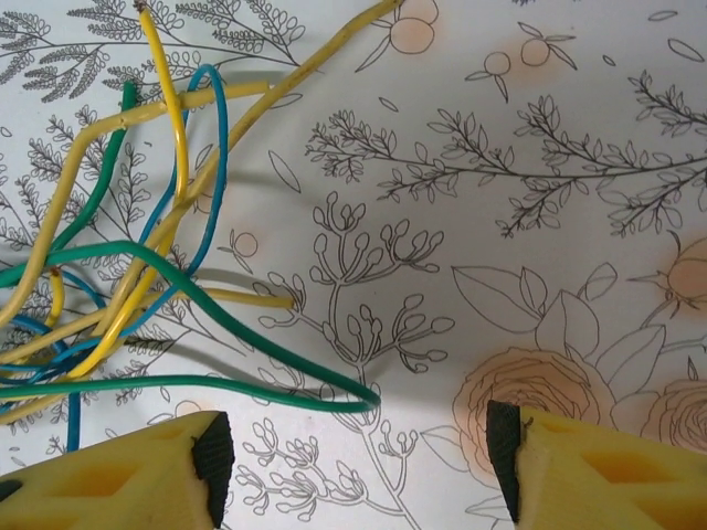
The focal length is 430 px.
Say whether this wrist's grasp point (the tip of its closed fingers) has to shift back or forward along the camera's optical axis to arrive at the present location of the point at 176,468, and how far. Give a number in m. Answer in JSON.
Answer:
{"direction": "back", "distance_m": 0.026}

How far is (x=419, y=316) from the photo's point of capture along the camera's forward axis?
0.115 metres

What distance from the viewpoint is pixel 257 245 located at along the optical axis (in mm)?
120

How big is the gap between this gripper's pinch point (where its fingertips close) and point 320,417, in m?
0.032

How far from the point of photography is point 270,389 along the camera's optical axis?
0.124 m

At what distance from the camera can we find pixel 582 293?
0.353ft

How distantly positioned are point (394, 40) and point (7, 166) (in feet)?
0.401

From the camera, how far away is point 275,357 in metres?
0.120

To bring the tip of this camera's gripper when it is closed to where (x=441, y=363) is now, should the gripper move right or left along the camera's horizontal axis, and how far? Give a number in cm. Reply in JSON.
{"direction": "right", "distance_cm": 2.1}

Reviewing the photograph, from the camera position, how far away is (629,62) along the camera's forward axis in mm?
101

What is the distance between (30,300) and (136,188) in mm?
52

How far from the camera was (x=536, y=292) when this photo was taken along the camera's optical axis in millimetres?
109

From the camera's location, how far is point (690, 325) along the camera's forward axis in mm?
104

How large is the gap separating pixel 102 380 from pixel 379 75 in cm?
11.9

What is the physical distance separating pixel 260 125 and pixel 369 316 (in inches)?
2.35

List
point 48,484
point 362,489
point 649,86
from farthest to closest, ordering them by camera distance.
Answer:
point 362,489, point 649,86, point 48,484

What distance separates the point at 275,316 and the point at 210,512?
5.2 cm

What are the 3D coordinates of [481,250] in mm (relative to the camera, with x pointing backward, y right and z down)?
(-111, 32, -4)

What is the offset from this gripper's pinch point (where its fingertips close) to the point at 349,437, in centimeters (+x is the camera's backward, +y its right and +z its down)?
(-2.8, -0.3, 1.3)

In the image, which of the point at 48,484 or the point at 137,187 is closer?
the point at 48,484

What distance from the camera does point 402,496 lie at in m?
0.120

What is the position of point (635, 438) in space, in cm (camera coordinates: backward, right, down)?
(-7.3, 4.8, 3.0)

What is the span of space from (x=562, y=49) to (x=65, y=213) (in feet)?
0.476

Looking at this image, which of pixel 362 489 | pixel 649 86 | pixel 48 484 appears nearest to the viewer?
pixel 48 484

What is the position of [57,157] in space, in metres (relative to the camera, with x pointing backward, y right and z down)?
(-0.128, -0.090, -0.032)

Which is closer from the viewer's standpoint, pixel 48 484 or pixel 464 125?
pixel 48 484

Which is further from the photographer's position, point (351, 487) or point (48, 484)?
point (351, 487)
